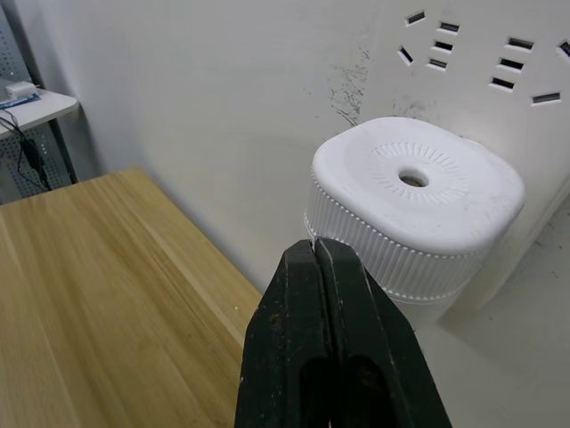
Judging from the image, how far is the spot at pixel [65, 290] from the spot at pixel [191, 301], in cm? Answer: Measured point to point, the spot at pixel [65, 290] and the spot at pixel [191, 301] are 13.2 cm apart.
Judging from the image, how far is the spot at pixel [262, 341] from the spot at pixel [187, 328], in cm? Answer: Measured point to point, the spot at pixel [262, 341] and the spot at pixel [187, 328] are 30.2 cm apart.
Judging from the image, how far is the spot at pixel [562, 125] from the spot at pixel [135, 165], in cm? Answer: Measured point to point, the spot at pixel [562, 125] and the spot at pixel [135, 165] are 62.3 cm apart.
